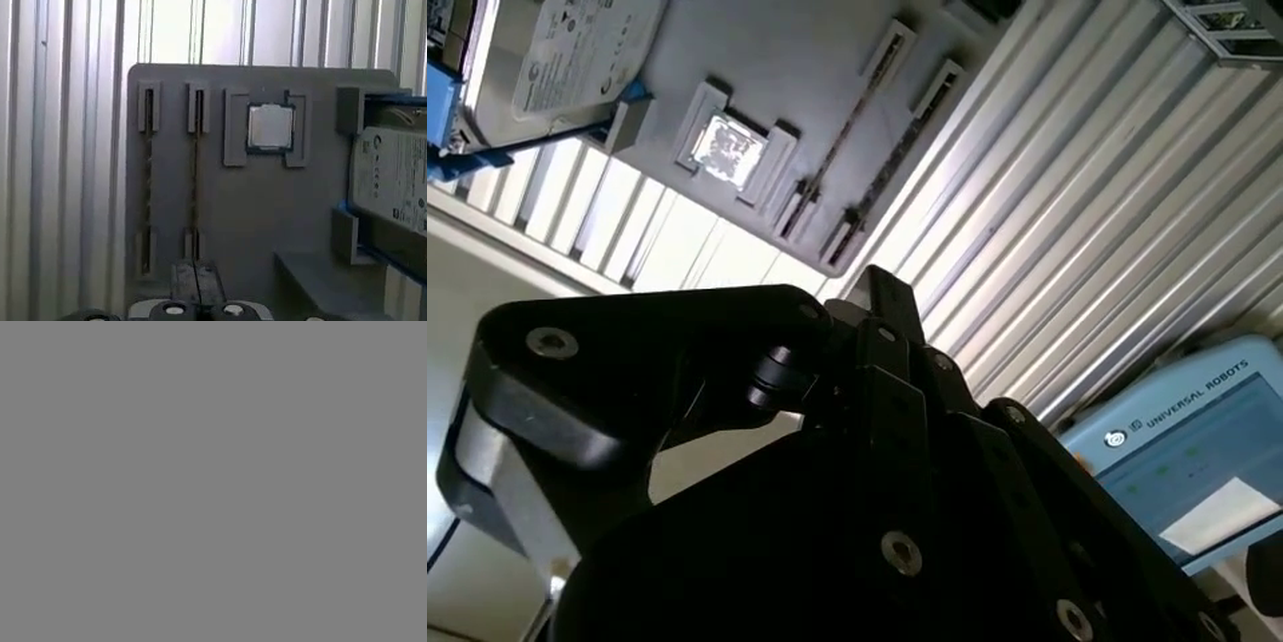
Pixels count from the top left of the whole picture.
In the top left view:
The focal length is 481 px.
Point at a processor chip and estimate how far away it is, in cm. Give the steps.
Location: (267, 126)
Opposite edges: (270, 103), (270, 151)
Size in the image = 151 - 103 = 48 px
Real size ≈ 3.5 cm
Depth = focal length · real size / size in the image = 481 · 3.5 / 48 = 35.1 cm
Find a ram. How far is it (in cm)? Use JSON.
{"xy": [193, 194], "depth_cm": 36.7}
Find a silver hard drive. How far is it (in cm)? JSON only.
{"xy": [417, 194], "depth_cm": 28.0}
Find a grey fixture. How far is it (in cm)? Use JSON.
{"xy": [303, 229], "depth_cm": 37.2}
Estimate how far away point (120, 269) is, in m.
0.38
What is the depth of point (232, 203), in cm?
36.9
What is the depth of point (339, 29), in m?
0.37
